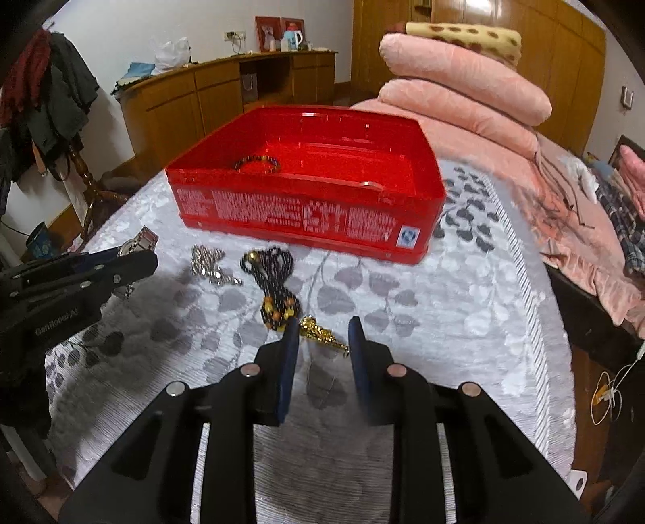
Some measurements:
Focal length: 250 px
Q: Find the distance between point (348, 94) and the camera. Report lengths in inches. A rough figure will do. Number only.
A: 109
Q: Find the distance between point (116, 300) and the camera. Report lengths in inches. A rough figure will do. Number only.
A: 7
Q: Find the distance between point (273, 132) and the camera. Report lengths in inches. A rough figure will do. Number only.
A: 14
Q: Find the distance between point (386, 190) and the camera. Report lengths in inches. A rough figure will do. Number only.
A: 6
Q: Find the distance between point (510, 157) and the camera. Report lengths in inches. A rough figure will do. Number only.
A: 23
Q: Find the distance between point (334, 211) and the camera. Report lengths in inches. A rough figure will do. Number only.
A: 7
